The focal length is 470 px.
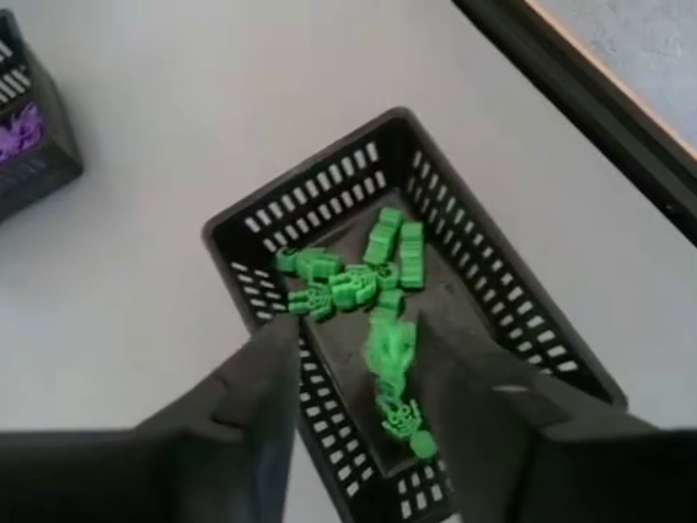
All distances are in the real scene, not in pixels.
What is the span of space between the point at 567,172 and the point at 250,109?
190 mm

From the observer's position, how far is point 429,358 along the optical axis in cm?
9.5

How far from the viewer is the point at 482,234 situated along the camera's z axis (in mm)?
207

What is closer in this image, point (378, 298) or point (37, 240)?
point (378, 298)

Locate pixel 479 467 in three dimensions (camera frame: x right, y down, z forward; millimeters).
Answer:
(21, 32, 75)

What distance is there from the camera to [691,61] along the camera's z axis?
275 mm

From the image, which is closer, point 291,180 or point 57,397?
point 291,180

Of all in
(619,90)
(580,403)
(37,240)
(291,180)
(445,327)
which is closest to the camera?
(580,403)

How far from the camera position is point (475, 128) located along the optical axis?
274 millimetres

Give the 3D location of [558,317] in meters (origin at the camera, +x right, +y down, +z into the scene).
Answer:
(0.082, 0.022, 0.192)

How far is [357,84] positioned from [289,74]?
4.6cm

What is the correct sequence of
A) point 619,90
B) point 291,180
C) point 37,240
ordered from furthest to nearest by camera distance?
point 37,240 → point 619,90 → point 291,180

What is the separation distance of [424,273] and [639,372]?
10.8 cm

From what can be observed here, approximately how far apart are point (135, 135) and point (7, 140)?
0.093m

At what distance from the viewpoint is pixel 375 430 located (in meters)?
0.229

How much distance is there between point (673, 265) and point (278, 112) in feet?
0.755

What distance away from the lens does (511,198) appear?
26.1 cm

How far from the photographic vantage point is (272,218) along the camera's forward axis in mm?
231

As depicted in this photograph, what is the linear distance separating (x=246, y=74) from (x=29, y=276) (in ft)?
0.637

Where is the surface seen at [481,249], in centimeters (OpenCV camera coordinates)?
(5.9, -0.6, 21.5)

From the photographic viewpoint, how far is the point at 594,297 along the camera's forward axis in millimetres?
242

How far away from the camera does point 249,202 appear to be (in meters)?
0.216

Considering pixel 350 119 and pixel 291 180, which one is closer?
pixel 291 180
